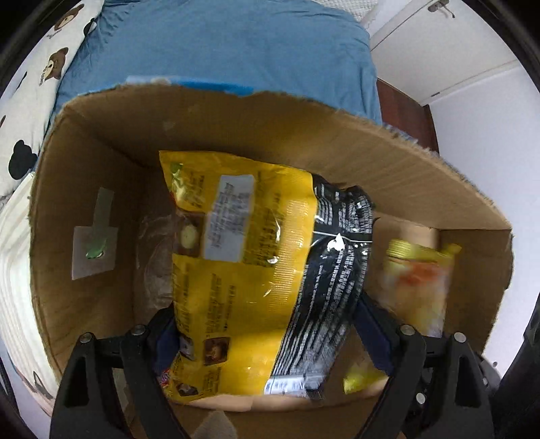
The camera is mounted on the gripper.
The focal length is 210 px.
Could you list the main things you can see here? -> Cardboard box, shiny packets, gripper, fabric
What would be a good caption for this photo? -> A robot's-eye view of a gripper reaching for a packet in an open box.
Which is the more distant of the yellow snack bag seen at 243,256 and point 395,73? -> point 395,73
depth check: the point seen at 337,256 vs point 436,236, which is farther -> point 436,236
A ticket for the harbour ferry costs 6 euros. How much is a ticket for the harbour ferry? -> 6 euros
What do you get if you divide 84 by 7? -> Dividing 84 by 7 gives 12.
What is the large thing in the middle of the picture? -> It is a shiny yellow and black packet.
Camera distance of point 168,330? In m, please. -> 0.07 m
